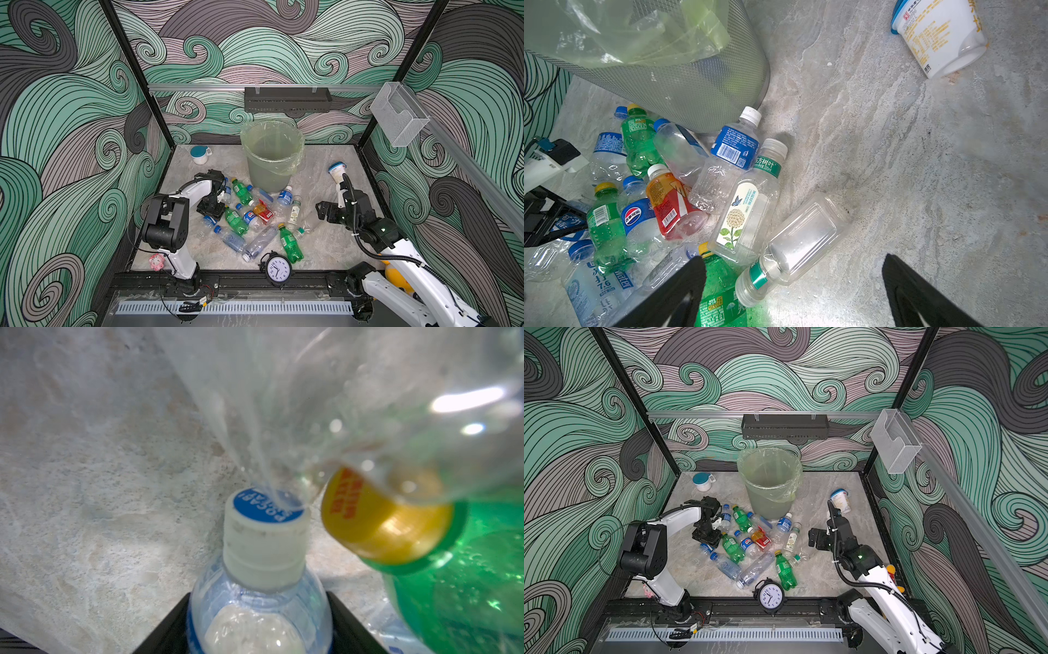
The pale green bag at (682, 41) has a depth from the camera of 0.187 meters.
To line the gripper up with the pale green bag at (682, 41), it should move 0.110 meters left and 0.105 meters up.
